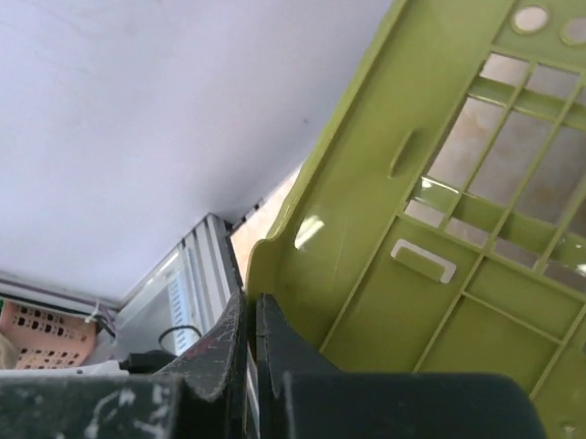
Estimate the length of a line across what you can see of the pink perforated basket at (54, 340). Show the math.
True size ≈ 15.7 cm
Edge pixels: (1, 332), (89, 352)
Size in the image = √((89 - 1)² + (352 - 332)²) = 90 px
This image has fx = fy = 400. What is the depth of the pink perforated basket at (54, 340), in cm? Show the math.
Distance from the camera = focal length × true size / size in the image = 400 × 15.7 / 90 = 69.8 cm
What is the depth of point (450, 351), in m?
0.153
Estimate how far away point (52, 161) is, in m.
0.520
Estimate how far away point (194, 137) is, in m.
0.545
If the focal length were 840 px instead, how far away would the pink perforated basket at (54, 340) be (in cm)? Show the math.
Distance from the camera = focal length × true size / size in the image = 840 × 15.7 / 90 = 146.5 cm
